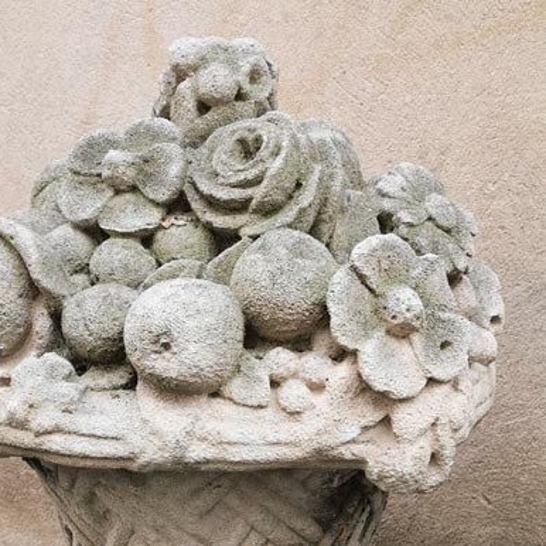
depth of the stone sculpture near x=218, y=417
(A) 232.3 centimetres
(B) 52.3 centimetres
(C) 489.5 centimetres
(D) 110.3 centimetres
(D) 110.3 centimetres

Report the depth value at the flower petal near x=351, y=310.
(A) 522.0 centimetres
(B) 239.1 centimetres
(C) 109.5 centimetres
(C) 109.5 centimetres

how far away is the point at x=427, y=391 from the camera in this shot
(A) 110.1 centimetres
(B) 78.7 centimetres
(A) 110.1 centimetres

Camera distance of the carved flower near x=398, y=317?
(A) 267.0 centimetres
(B) 170.6 centimetres
(C) 417.9 centimetres
(D) 109.0 centimetres
(D) 109.0 centimetres

Need the farther of the point at x=43, y=198 and the carved fruit near x=186, y=335 from the camera.
(A) the point at x=43, y=198
(B) the carved fruit near x=186, y=335
(A) the point at x=43, y=198

What's the range from the camera to the point at x=176, y=194?
(A) 120.3 centimetres
(B) 64.4 centimetres
(C) 34.5 centimetres
(A) 120.3 centimetres

How far back from the lens is the point at x=280, y=344?
(A) 61.8 centimetres
(B) 388.6 centimetres
(C) 114.0 centimetres
(D) 210.5 centimetres
(C) 114.0 centimetres

